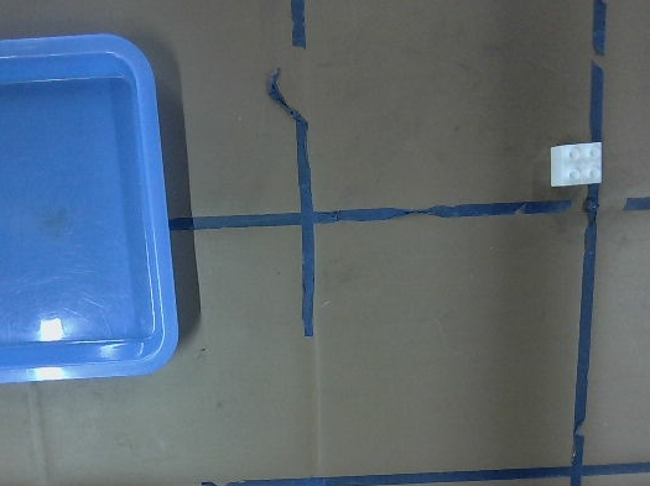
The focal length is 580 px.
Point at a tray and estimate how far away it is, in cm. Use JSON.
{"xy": [24, 210], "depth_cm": 47.8}
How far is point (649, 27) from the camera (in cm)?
45.5
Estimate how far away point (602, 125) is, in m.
0.469
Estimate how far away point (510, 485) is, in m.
0.528
